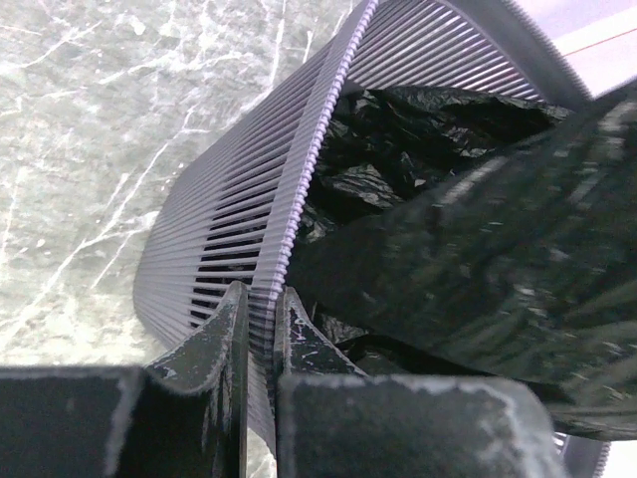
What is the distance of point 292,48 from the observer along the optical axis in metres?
0.505

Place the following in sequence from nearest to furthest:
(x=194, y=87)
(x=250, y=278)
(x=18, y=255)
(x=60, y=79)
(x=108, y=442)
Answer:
(x=108, y=442)
(x=250, y=278)
(x=18, y=255)
(x=60, y=79)
(x=194, y=87)

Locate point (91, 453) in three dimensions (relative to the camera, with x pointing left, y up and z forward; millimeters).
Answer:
(16, -15, 29)

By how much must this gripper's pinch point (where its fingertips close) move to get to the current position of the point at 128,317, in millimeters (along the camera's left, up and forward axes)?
(157, -53, 233)

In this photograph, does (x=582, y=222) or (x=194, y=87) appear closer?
(x=582, y=222)

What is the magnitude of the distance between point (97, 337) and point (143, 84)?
240mm

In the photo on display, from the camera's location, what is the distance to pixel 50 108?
13.85 inches

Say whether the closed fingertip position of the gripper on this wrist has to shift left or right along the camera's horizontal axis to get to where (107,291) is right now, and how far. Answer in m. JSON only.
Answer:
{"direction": "left", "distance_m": 0.172}

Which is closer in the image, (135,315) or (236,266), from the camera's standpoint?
(236,266)

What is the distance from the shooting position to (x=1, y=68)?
0.332 metres

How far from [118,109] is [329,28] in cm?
28.9

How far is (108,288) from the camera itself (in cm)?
37.3

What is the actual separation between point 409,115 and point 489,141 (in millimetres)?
48

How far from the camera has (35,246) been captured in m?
0.340

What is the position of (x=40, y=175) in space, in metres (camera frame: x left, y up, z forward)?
(0.236, 0.054, 0.345)

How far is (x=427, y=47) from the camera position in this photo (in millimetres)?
242

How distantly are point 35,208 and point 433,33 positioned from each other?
12.94 inches

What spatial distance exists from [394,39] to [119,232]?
0.284 meters

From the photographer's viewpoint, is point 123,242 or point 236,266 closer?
point 236,266

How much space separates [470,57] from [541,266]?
0.145 metres

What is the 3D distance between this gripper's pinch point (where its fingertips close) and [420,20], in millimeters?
173

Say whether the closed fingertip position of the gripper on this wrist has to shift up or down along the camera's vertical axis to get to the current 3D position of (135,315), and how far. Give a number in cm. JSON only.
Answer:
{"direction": "down", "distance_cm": 5.2}

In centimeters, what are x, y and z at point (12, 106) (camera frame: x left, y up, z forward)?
(25.4, 11.0, 33.5)

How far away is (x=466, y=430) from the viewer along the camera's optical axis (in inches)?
1.26

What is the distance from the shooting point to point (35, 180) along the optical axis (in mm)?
343

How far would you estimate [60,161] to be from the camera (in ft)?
1.163

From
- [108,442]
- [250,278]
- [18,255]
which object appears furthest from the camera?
[18,255]
